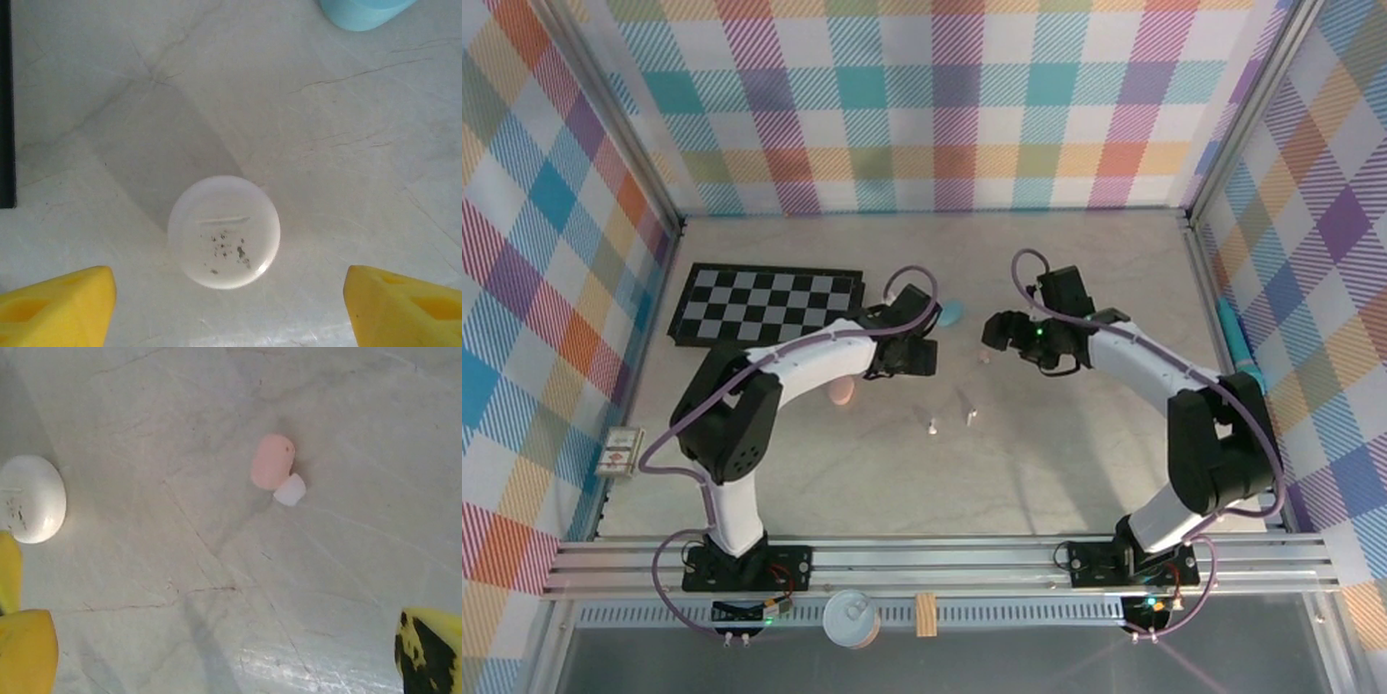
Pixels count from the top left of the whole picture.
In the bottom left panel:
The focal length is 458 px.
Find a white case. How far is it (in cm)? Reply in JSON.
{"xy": [31, 498], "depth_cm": 24.1}
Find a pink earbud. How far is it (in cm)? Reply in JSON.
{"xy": [272, 461], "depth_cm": 17.1}
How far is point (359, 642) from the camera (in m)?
0.170
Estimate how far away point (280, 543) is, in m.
0.184
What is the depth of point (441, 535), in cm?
15.1
